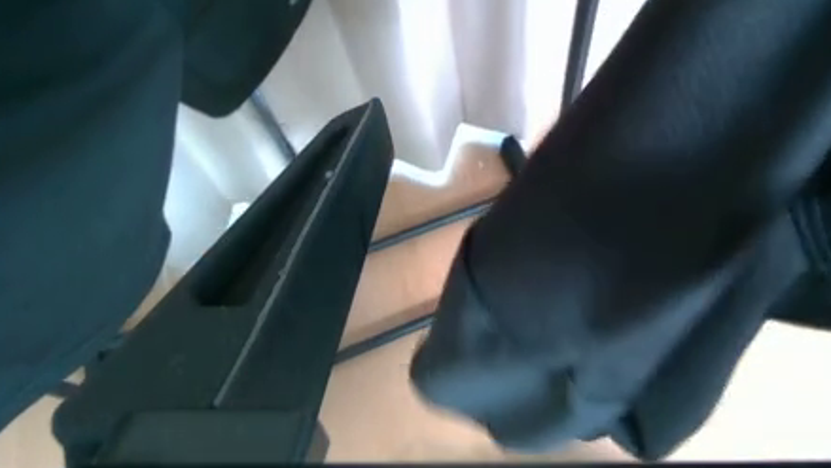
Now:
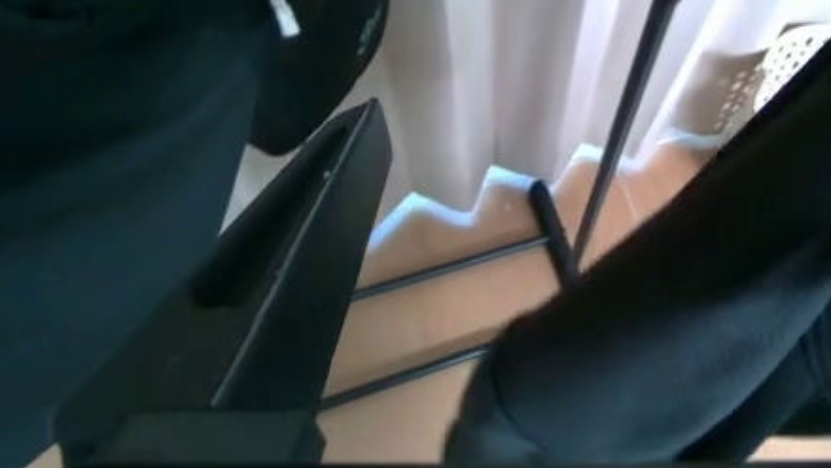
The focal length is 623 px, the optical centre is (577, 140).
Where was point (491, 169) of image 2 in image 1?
[460, 127]
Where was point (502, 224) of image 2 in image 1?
[476, 182]
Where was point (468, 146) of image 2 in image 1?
[431, 101]
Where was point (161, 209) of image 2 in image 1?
[84, 163]
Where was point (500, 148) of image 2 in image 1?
[467, 104]
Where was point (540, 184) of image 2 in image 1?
[511, 139]
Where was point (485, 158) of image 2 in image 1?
[452, 115]
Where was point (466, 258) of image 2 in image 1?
[441, 216]
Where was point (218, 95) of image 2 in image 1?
[134, 44]
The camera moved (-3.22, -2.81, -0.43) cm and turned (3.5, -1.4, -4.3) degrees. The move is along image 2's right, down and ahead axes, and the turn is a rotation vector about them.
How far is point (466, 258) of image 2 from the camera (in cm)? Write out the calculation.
Match in image 1: (441, 216)
Lens distortion: small
Without the rotation = (441, 216) rotated by (-3.5, 1.4, 4.3) degrees = (449, 245)
Disparity in x = 449 − 466 = -17 px
Pixels from centre = 449 − 577 = -128 px
Depth = (focal length × move right − pixels from centre × move ahead) / disparity = (623 × (-3.22) − (-128) × (-0.43)) / (-17) = (-2006.06 − 55.04) / (-17) = -2061.1 / (-17) = 121.2 cm
